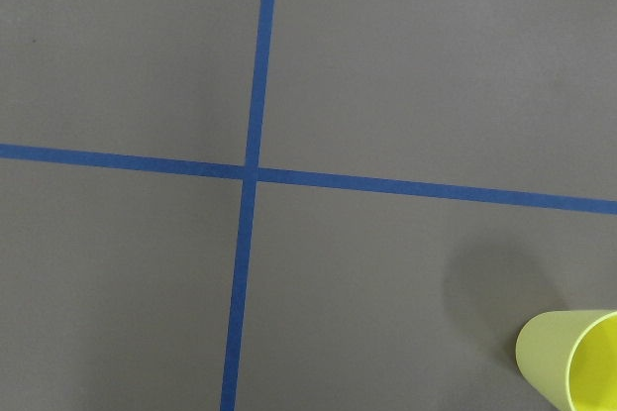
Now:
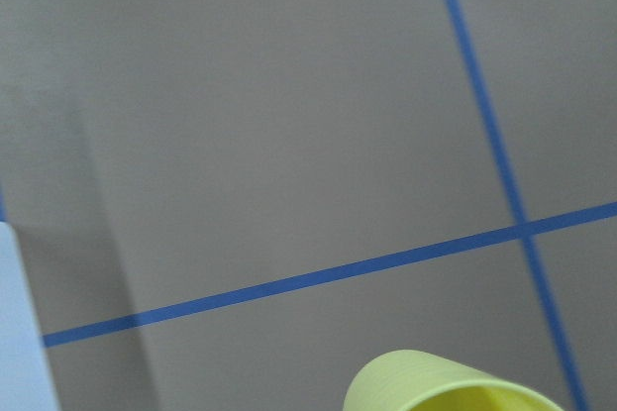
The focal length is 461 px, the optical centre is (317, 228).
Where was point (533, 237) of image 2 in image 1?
[254, 182]
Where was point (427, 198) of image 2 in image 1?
[168, 111]
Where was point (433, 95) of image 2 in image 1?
[212, 13]
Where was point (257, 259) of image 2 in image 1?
out of view
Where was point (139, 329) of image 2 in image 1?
out of view
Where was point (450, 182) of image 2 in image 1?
[197, 104]
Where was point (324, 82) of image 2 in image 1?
out of view
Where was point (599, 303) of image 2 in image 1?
[298, 269]
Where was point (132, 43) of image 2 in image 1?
out of view
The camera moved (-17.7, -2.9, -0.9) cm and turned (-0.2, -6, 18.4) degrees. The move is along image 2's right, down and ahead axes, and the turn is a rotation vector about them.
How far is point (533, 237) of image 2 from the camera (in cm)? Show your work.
Match in image 1: (254, 182)
Lens distortion: small
With the camera's turn undone = (254, 182) rotated by (0.2, 6, -18.4) degrees = (290, 195)
Parallax in x = 290 - 533 = -243 px
Pixels from centre = 290 - 317 = -27 px
Depth = (focal length * move right - pixels from centre * move ahead) / parallax = (461 * (-17.7) - (-27) * (-0.9)) / (-243) = (-8159.7 - 24.3) / (-243) = -8184 / (-243) = 33.7 cm
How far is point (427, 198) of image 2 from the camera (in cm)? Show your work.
Match in image 1: (168, 111)
Lens distortion: small
With the camera's turn undone = (168, 111) rotated by (0.2, 6, -18.4) degrees = (191, 157)
Parallax in x = 191 - 427 = -236 px
Pixels from centre = 191 - 317 = -126 px
Depth = (focal length * move right - pixels from centre * move ahead) / parallax = (461 * (-17.7) - (-126) * (-0.9)) / (-236) = (-8159.7 - 113.4) / (-236) = -8273.1 / (-236) = 35.1 cm
